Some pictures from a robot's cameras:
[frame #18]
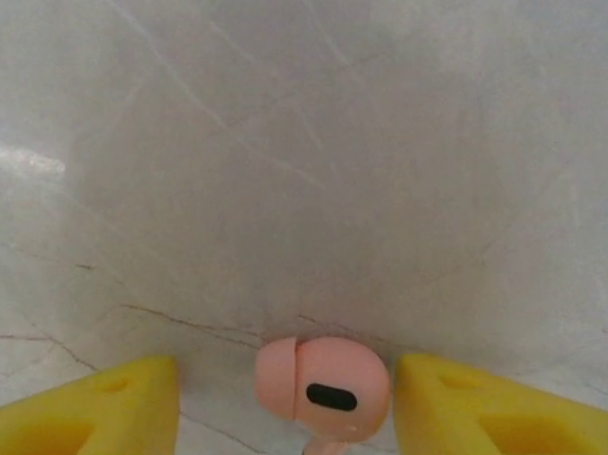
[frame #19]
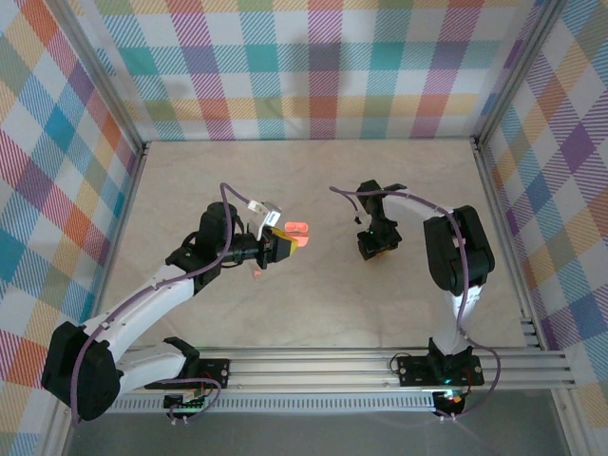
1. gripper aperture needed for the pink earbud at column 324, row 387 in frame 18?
1.8 cm
